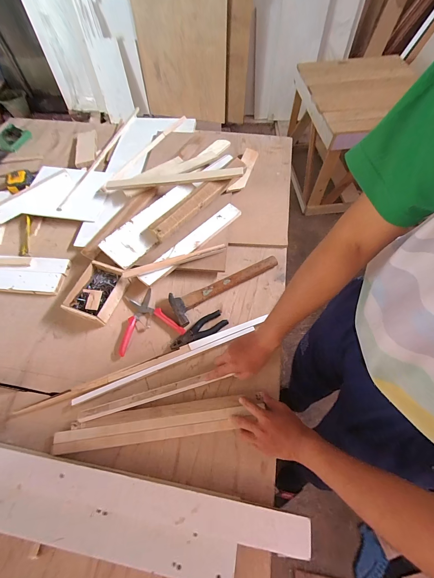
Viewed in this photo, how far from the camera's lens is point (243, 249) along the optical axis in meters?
0.73

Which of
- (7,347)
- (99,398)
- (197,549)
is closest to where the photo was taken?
(197,549)

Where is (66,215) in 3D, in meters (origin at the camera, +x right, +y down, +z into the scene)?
(-0.463, -0.227, 0.782)

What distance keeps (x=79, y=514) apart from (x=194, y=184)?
0.79 meters

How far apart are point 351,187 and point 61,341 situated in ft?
5.73

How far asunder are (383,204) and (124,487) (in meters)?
0.59

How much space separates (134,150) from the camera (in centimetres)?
100.2

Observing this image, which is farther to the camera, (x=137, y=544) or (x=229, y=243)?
(x=229, y=243)

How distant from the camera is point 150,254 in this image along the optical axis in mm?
687

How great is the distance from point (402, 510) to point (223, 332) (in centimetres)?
39.5

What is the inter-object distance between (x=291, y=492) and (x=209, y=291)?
3.007 feet

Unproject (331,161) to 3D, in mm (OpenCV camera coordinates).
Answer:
(638, -712, 1414)

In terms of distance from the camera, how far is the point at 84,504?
444mm

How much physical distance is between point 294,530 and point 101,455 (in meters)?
0.37

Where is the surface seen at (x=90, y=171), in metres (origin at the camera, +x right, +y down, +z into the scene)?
(-0.433, -0.404, 0.868)

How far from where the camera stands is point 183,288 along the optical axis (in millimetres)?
680

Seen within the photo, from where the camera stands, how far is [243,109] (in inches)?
87.58

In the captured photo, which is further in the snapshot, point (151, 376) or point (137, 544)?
point (151, 376)

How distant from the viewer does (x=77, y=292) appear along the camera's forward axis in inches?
25.30

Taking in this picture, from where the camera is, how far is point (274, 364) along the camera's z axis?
1.860 feet

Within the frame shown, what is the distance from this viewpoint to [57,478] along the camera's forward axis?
1.510 ft

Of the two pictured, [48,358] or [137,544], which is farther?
[48,358]

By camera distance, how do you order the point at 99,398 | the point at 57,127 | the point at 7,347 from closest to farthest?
the point at 99,398, the point at 7,347, the point at 57,127
